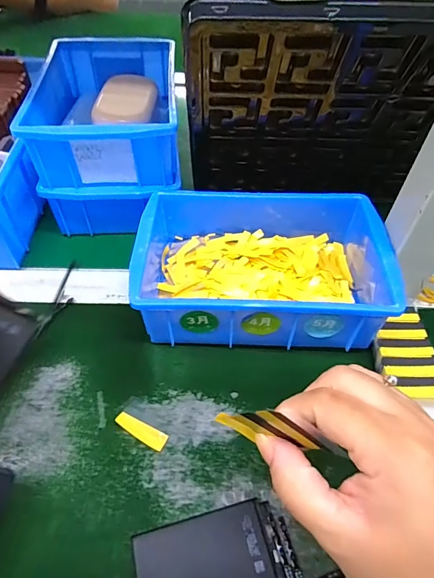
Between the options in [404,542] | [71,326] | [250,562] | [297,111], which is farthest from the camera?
[71,326]

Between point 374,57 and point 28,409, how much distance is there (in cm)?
34.1

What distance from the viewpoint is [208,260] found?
359mm

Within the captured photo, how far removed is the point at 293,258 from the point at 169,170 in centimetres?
13.8

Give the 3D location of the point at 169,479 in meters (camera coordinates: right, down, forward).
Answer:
(-0.032, 0.127, 0.261)

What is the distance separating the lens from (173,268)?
1.168 ft

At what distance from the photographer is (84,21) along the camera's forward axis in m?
0.835

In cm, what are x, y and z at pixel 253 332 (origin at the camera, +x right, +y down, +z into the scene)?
(2.8, 3.3, 30.4)

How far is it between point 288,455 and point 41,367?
218 mm

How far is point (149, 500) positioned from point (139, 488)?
0.034ft

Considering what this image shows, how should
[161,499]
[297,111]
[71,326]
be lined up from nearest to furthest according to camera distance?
[161,499], [297,111], [71,326]

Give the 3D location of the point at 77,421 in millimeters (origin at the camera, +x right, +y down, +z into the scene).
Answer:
(-101, 96, 283)

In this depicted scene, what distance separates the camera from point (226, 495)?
25.5 cm

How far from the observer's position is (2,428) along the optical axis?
280 mm

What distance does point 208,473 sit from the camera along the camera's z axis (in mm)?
264

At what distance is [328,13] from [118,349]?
0.270 m

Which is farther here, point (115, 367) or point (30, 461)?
point (115, 367)

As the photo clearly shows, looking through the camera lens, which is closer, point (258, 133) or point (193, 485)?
point (193, 485)

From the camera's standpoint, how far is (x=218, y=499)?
0.254 meters

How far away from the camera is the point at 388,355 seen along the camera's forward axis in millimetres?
310

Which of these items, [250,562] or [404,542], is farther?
[250,562]

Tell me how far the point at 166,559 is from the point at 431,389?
8.55 inches

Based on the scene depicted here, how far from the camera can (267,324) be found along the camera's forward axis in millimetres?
298
